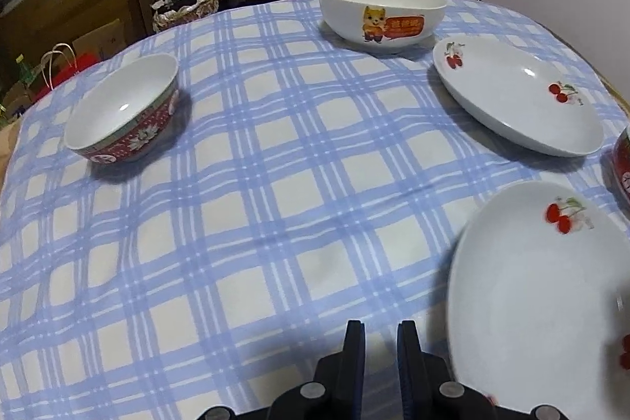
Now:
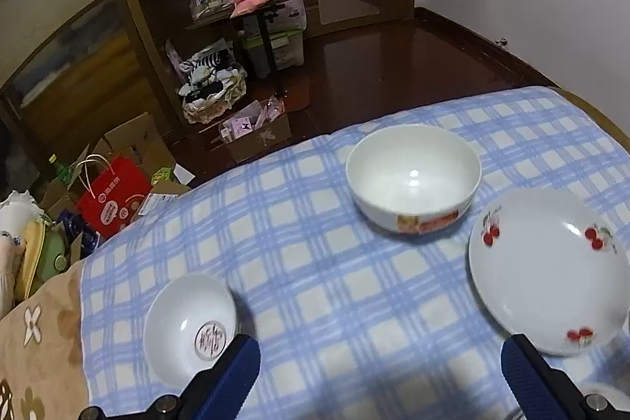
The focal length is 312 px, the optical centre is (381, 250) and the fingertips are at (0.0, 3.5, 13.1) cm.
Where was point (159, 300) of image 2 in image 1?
[101, 85]
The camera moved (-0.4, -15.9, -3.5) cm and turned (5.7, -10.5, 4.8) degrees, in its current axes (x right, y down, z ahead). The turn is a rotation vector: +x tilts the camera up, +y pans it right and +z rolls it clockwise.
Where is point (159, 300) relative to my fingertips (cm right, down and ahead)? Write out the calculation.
Same point in image 1: (101, 85)
Lens distortion: too large to triangulate
Depth by eye: about 25.1 cm
Right of the camera: about -22.2 cm
Down from the camera: about 5.0 cm
From the fingertips = (right, down, depth) - fingertips = (-22.2, 5.0, 25.1) - (0.0, 3.5, 13.1) = (-22.2, 1.5, 12.0) cm
Would closing now pinch that exact spot? no
